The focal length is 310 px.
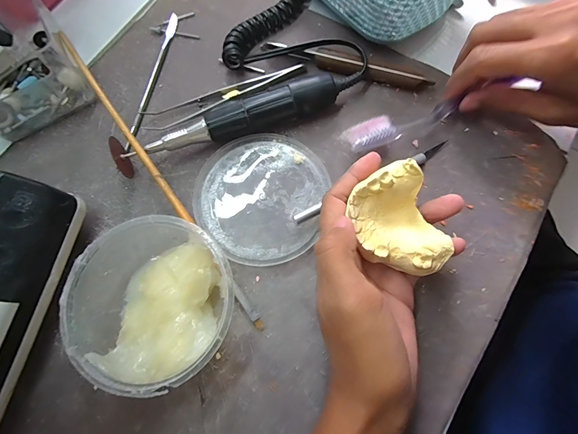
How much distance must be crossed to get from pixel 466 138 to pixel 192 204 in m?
0.23

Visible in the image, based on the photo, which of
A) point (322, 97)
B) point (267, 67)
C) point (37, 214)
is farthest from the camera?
point (267, 67)

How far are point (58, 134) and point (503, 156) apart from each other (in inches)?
14.59

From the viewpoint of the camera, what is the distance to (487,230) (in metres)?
0.23

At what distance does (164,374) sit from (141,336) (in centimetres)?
3.1

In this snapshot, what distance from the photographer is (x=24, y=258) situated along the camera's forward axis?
189 millimetres

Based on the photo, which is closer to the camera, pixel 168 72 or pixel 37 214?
pixel 37 214

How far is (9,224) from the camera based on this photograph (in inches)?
7.17

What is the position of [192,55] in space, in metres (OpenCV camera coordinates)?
(-0.089, -0.148, 0.286)

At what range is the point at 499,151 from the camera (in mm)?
250

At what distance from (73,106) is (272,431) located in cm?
30.0

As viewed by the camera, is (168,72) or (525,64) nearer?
(525,64)

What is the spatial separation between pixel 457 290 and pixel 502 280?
3.3 cm

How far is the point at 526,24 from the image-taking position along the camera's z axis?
198mm

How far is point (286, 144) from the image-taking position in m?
0.25

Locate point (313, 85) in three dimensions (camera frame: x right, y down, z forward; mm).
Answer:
(19, -101, 240)

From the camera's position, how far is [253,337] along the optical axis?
0.22 m

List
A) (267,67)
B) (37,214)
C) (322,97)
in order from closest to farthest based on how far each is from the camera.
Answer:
1. (37,214)
2. (322,97)
3. (267,67)

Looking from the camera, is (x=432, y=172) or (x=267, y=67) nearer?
(x=432, y=172)

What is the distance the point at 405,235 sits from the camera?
196 millimetres

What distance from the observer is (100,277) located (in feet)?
0.75

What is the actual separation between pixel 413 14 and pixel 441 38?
0.07 m

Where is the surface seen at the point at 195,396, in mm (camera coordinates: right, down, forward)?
(-62, 120, 206)
